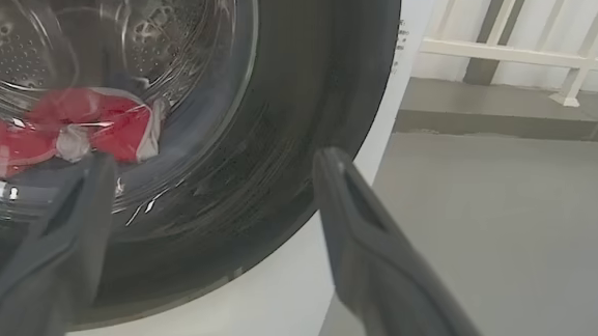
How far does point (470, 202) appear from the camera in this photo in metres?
1.182

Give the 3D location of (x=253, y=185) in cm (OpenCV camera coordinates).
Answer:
(-3.6, 1.4, 40.2)

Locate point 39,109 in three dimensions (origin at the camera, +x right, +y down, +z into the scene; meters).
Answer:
(-0.227, -0.048, 0.416)

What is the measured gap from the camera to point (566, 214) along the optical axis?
48.47 inches

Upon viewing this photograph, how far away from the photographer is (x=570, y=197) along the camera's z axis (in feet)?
4.268

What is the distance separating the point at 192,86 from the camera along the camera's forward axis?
0.418m

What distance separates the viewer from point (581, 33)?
65.34 inches

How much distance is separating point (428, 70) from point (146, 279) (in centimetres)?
137.9

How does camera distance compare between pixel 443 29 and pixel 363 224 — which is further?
pixel 443 29

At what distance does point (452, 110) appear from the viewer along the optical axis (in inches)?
58.01

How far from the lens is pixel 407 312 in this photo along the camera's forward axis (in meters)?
0.074

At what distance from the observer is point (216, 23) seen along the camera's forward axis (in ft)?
1.246

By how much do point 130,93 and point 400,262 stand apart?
15.51 inches

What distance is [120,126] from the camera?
1.411 feet

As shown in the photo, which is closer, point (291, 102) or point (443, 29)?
point (291, 102)

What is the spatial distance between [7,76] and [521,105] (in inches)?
60.48

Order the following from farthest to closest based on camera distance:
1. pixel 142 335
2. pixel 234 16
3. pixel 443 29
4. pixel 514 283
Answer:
pixel 443 29 > pixel 514 283 > pixel 142 335 > pixel 234 16

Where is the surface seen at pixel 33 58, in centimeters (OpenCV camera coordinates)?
(-22.1, -8.8, 38.7)

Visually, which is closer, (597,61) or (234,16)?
(234,16)

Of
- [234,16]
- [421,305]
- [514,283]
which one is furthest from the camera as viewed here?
[514,283]

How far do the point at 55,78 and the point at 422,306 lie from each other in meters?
0.410

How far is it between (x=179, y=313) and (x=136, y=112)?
20.0cm

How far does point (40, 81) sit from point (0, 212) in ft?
0.370
